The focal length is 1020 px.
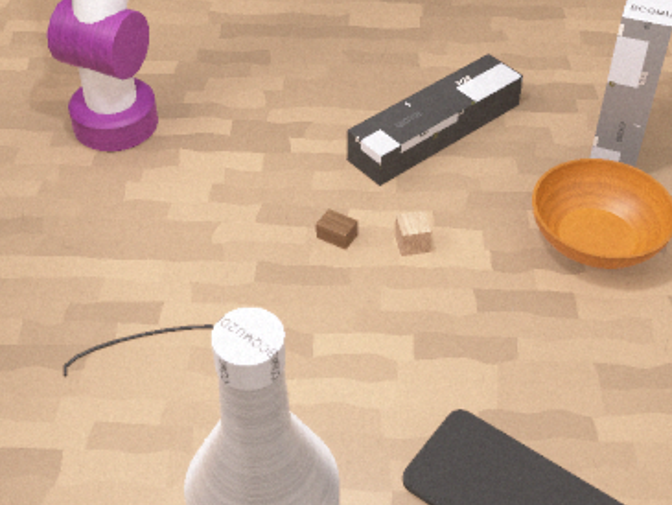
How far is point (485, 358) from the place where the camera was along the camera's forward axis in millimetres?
791

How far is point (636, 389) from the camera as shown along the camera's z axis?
0.771 meters

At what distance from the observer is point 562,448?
28.99 inches

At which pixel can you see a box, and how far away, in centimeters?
(433, 118), 92.8 centimeters

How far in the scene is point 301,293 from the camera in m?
0.835

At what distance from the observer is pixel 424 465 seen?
71.8 centimetres

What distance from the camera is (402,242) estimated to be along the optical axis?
85.1 centimetres

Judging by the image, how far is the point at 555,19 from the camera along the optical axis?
1103mm

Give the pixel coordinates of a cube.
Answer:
[413,233]

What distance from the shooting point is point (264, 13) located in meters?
1.112
